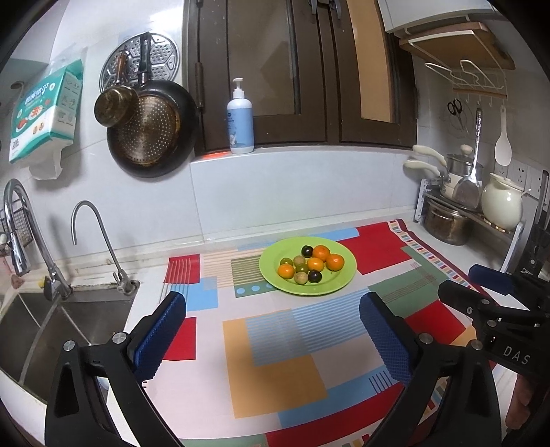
Input: depth of the spot at pixel 307,314 relative to the spot at pixel 168,313, how much more
(A) 0.15 m (B) 0.08 m (C) 0.04 m (D) 0.27 m
Output: (D)
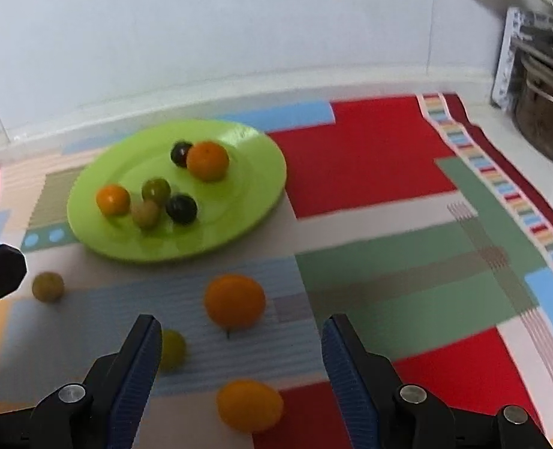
Input: depth of the spot at pixel 87,43 relative to the spot at pixel 98,430, how much more
(A) 0.15 m (B) 0.28 m
Output: (B)
